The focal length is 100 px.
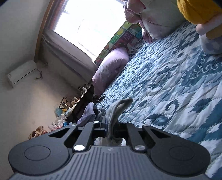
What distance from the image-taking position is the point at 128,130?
0.264 feet

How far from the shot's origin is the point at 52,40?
169.2 cm

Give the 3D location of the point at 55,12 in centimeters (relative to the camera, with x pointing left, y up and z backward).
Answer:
(109.6, 164.4, -138.4)

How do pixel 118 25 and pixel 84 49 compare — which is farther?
pixel 84 49

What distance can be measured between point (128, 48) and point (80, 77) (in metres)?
1.11

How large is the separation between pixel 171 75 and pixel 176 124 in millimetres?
173

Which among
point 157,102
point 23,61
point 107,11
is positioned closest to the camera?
point 157,102

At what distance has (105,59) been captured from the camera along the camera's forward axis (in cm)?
140.6

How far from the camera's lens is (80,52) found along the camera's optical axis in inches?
69.98

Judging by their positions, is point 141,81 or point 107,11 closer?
point 141,81

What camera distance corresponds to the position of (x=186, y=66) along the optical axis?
0.22 metres

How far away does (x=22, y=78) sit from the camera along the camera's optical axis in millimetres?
1743

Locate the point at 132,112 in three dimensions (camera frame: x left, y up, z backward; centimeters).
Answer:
(-8.0, -6.7, -34.1)

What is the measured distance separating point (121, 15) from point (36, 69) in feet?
7.38

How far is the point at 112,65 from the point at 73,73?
1234 mm

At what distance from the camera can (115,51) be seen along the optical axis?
136.9cm

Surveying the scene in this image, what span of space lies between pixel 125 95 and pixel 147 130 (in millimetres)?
429

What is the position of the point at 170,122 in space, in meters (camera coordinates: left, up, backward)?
(-0.122, -0.059, -0.175)

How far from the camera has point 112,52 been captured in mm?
1402

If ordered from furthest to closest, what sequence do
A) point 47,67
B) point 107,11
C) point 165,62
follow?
point 47,67 > point 107,11 > point 165,62

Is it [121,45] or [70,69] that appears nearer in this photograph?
[121,45]

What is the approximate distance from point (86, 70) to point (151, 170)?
6.525ft

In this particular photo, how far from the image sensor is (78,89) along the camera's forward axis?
7.864 feet
